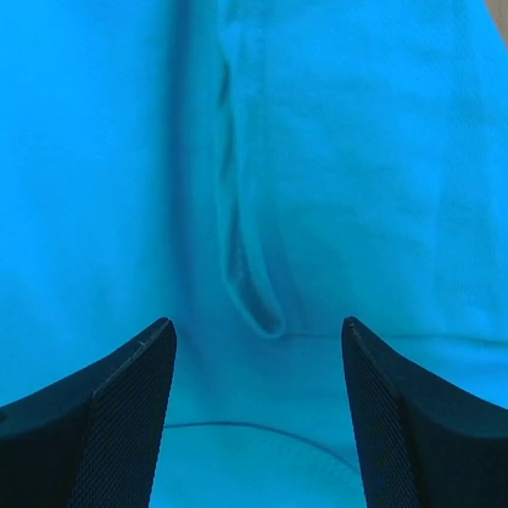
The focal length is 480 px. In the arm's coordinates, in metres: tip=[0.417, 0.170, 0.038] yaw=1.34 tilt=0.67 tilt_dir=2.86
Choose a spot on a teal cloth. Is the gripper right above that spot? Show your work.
Teal cloth: at (256, 158)
Spot straight below the gripper: (255, 310)
Offset right in the picture ≈ 0.001 m
Offset up in the picture ≈ 0.052 m
Picture right, in the arm's axes = (cos(yaw), sin(yaw)) = (cos(1.34), sin(1.34)) = (0.229, 0.973)
Picture up, in the arm's axes = (-sin(yaw), cos(yaw)) = (-0.973, 0.229)
Move = offset right × picture right + offset up × picture up = 0.001 × (0.229, 0.973) + 0.052 × (-0.973, 0.229) = (-0.050, 0.013) m
Target = tip + move = (0.417, 0.170) + (-0.050, 0.013) = (0.367, 0.183) m
Distance to move = √((-0.050)² + 0.013²) = 0.052 m
Lined up (within 0.02 m)? 0.052 ≥ 0.02, so no
